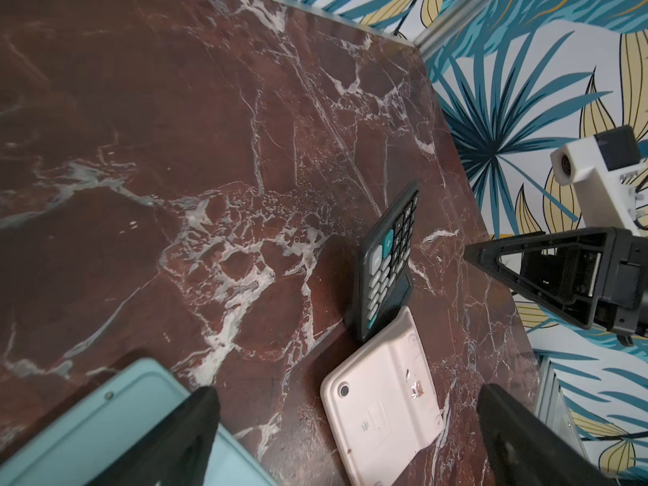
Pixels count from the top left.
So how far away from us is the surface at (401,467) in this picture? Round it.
around 10 inches
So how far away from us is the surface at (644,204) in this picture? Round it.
around 16 inches
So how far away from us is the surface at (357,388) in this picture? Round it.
around 9 inches
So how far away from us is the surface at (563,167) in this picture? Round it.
around 9 inches
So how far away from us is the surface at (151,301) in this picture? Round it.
around 7 inches
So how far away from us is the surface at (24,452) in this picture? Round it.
around 6 inches
